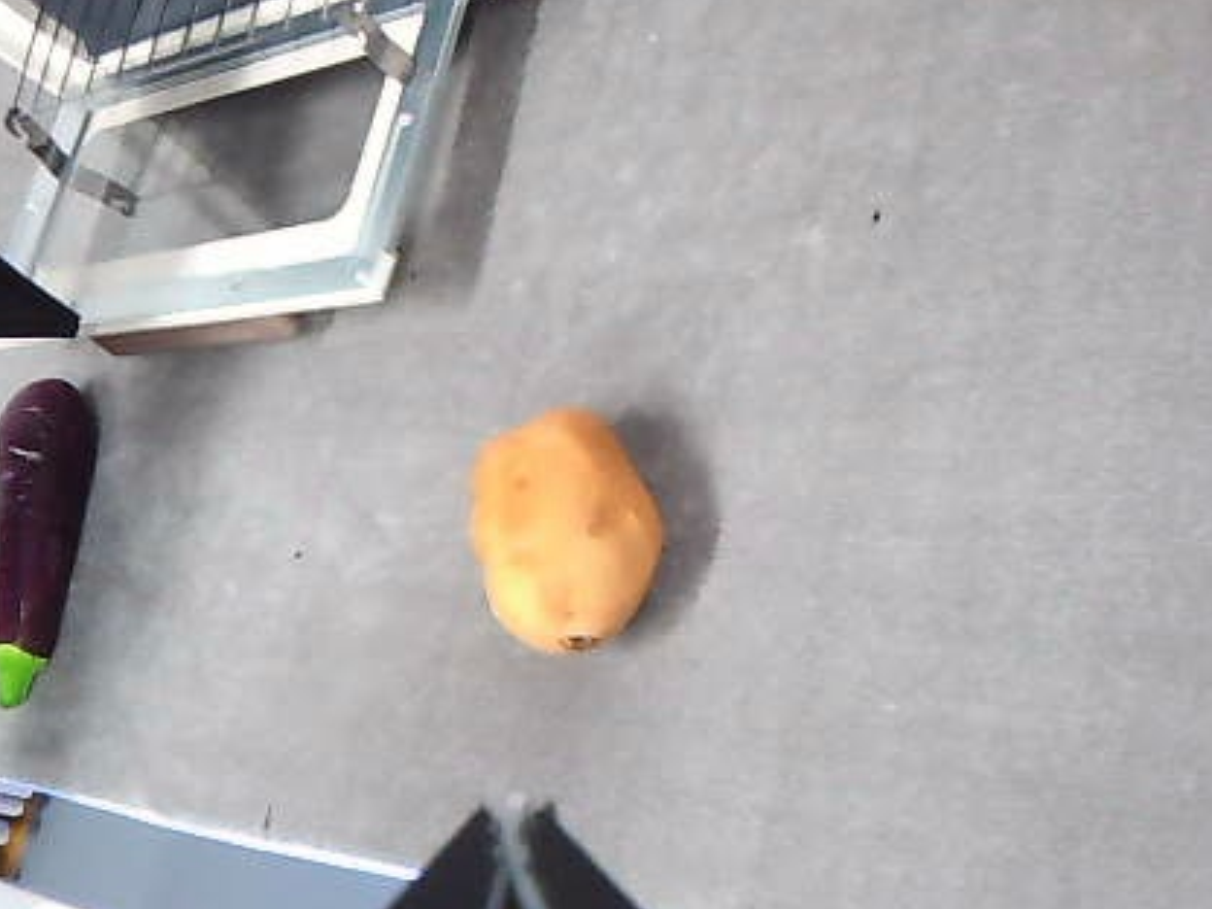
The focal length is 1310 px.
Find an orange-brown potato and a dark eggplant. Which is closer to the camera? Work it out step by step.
Orange-brown potato: pixel (566, 517), depth ≈ 43.3 cm
Dark eggplant: pixel (42, 441), depth ≈ 66.0 cm
Compare the depths: 43.3 < 66.0
Closer to the camera: orange-brown potato
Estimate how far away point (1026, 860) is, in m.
0.375
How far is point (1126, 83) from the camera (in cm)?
42.7
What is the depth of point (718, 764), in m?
0.438
